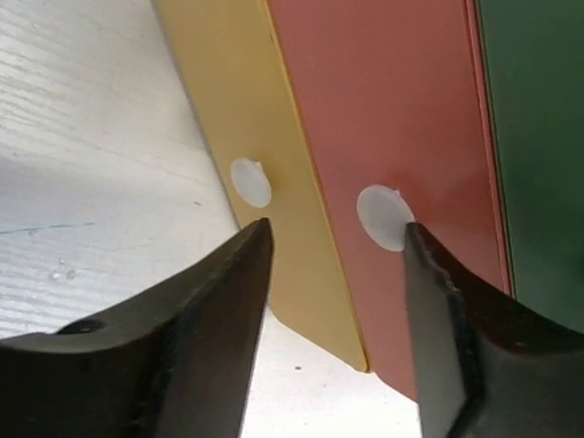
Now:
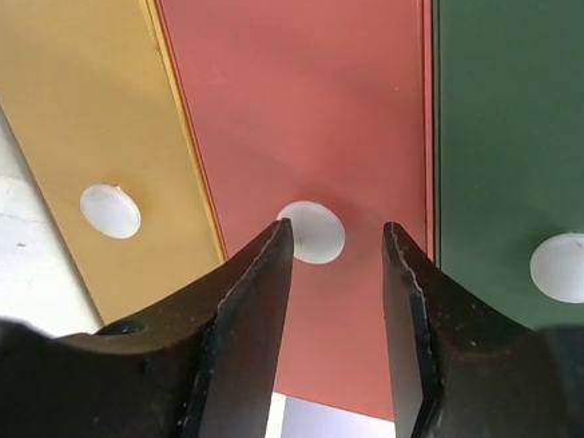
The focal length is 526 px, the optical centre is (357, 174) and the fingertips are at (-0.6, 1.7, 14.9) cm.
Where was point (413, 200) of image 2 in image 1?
[481, 195]
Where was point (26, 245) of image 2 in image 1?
[201, 204]
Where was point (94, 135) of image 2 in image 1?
[240, 116]
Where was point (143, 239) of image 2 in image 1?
[275, 210]
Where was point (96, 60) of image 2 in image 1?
[236, 52]
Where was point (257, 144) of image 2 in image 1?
[346, 129]
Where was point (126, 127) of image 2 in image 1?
[258, 110]
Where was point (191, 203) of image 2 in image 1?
[307, 181]
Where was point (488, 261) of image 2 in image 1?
[555, 272]
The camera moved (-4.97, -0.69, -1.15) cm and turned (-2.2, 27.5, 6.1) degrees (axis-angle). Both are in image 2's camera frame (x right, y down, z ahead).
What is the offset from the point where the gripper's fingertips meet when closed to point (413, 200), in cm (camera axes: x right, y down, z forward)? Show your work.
Match in image 1: (481, 195)
Lens distortion: small
Corrected for the turn = (481, 195) rotated by (2.2, -27.5, -6.1) degrees = (224, 175)
Shift in x = 224 − 413 = -189 px
Pixels from centre = 224 − 357 = -133 px
Depth = (focal length × move right − pixels from centre × move ahead) ÷ shift = (526 × (-4.97) − (-133) × (-1.15)) ÷ (-189) = (-2614.22 − 152.95) ÷ (-189) = -2767.17 ÷ (-189) = 14.6 cm
Right of the camera = (x − centre x) × depth ÷ focal length = (413 − 357) × 14.6 ÷ 526 = 1.6 cm
Down from the camera = (y − centre y) × depth ÷ focal length = (200 − 174) × 14.6 ÷ 526 = 0.7 cm
Offset = (right, down, depth) − fingertips = (1.6, 0.7, 14.6) − (-0.6, 1.7, 14.9) = (2.2, -1.0, -0.3) cm
Between the fingers? maybe
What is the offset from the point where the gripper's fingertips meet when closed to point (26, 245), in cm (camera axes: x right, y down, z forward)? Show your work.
Match in image 1: (201, 204)
Lens distortion: small
Corrected for the turn = (201, 204) rotated by (2.2, -27.5, -6.1) degrees = (-145, 228)
Shift in x = -145 − 26 = -171 px
Pixels from centre = -145 − 357 = -502 px
Depth = (focal length × move right − pixels from centre × move ahead) ÷ shift = (526 × (-4.97) − (-502) × (-1.15)) ÷ (-171) = (-2614.22 − 577.3) ÷ (-171) = -3191.52 ÷ (-171) = 18.7 cm
Right of the camera ≈ -12.0 cm
Down from the camera ≈ 2.5 cm
Offset = (right, down, depth) − fingertips = (-12.0, 2.5, 18.7) − (-0.6, 1.7, 14.9) = (-11.4, 0.8, 3.8) cm
Between the fingers? no
